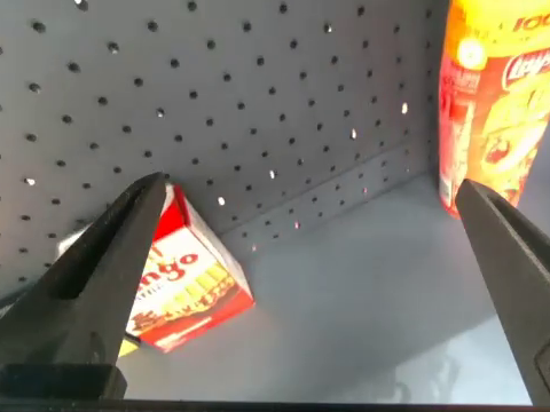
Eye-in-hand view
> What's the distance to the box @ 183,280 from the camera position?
Approximately 29.8 cm
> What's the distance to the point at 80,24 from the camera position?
Approximately 20.2 cm
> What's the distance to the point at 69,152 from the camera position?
Approximately 25.0 cm
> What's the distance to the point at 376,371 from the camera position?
Approximately 29.1 cm
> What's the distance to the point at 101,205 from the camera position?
Approximately 28.6 cm
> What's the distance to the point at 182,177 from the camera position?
Approximately 29.3 cm
